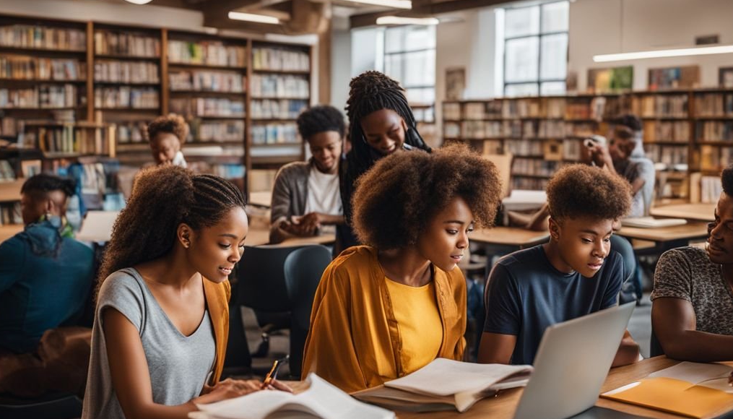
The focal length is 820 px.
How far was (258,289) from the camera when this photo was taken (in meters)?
3.84

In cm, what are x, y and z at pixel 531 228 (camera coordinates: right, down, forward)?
(102, 12, 507)

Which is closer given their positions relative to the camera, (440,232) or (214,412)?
(214,412)

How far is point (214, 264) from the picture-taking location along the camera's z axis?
1718 mm

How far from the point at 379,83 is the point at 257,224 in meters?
2.76

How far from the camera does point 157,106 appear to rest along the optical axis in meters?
10.6

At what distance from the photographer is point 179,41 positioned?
10721mm

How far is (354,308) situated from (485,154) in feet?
33.8

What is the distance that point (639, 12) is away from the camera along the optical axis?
11.0 meters

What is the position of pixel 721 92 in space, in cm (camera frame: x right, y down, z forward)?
(417, -137, 963)

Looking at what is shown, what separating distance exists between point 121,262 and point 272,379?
447 millimetres

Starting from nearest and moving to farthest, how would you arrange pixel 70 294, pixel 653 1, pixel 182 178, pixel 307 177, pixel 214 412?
pixel 214 412 → pixel 182 178 → pixel 70 294 → pixel 307 177 → pixel 653 1

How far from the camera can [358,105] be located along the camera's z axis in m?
2.97

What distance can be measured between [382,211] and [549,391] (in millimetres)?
705

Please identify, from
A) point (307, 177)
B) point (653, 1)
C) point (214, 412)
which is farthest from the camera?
point (653, 1)

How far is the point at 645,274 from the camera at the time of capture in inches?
302

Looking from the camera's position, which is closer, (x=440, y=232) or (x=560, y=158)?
(x=440, y=232)

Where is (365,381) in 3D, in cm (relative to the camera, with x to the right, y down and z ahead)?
(0, 40, 190)

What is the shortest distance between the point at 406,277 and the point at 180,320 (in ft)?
1.83

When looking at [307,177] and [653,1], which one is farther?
[653,1]

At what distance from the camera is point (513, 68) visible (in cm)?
1301

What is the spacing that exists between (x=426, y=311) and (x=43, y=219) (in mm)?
1755

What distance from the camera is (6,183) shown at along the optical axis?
8.35 metres
